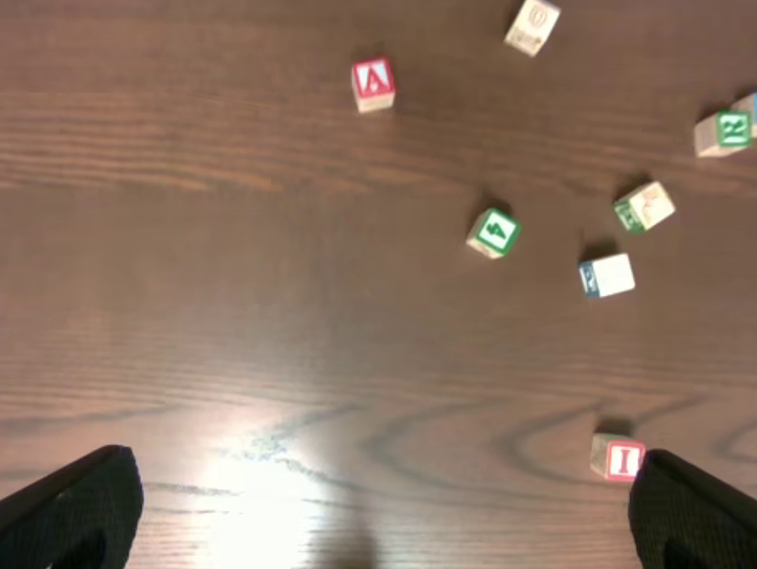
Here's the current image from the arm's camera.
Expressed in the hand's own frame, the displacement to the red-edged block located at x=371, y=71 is 0.3 in left, 1.4 in up and 15.4 in forward.
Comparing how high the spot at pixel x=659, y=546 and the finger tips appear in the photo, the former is lower.
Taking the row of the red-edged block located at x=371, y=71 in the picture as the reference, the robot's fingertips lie below it.
